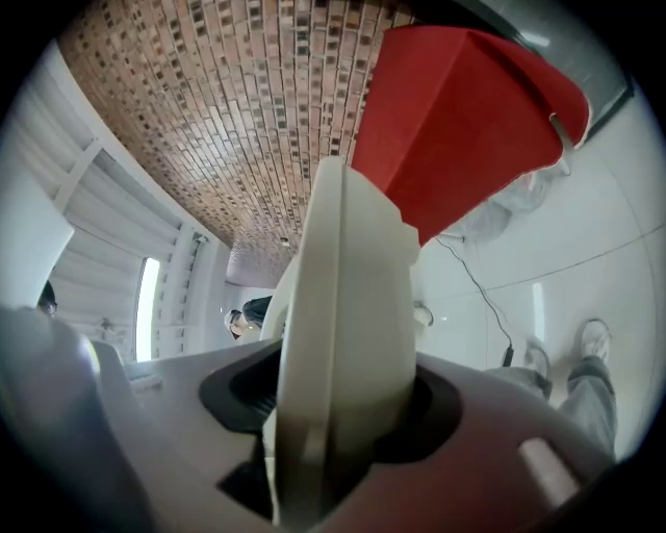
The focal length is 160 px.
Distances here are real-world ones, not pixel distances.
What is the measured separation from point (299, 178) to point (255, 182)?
0.375 m

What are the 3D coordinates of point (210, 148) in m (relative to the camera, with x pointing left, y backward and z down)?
(0.832, -0.766, -0.782)

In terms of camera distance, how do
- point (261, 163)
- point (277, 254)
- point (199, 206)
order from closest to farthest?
point (261, 163) → point (199, 206) → point (277, 254)

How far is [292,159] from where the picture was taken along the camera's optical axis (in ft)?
2.936

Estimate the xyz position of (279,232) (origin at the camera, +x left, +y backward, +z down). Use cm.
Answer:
(64.6, -183.3, -36.6)

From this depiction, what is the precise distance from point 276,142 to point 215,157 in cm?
50.6

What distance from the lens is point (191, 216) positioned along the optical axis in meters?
1.521

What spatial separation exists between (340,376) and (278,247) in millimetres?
2314

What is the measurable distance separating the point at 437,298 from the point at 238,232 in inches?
90.20

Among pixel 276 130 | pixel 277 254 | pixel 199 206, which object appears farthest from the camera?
pixel 277 254

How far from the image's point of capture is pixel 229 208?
1.419m

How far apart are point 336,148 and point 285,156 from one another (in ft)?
1.091

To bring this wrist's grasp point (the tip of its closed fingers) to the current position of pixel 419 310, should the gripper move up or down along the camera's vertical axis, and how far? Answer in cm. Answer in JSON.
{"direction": "down", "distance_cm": 30.0}

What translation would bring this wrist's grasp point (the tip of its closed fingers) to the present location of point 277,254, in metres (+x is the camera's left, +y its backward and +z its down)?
(0.906, -2.401, -0.190)

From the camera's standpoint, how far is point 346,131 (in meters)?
0.696

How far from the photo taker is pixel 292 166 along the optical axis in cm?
94.3

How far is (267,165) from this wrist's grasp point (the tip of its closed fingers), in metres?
1.189

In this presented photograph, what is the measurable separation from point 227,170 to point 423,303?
183.4cm

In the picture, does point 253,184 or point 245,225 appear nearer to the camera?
point 253,184

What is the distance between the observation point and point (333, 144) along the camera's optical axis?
30.50 inches

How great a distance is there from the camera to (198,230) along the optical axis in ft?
5.947

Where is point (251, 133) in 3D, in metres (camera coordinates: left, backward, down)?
(0.482, -0.713, -0.766)

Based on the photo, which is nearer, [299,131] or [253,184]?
[299,131]

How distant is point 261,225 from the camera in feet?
5.590

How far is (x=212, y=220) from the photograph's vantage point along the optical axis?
163.3 cm

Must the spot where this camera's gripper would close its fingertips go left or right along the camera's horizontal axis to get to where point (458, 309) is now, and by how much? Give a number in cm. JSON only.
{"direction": "right", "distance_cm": 75.2}
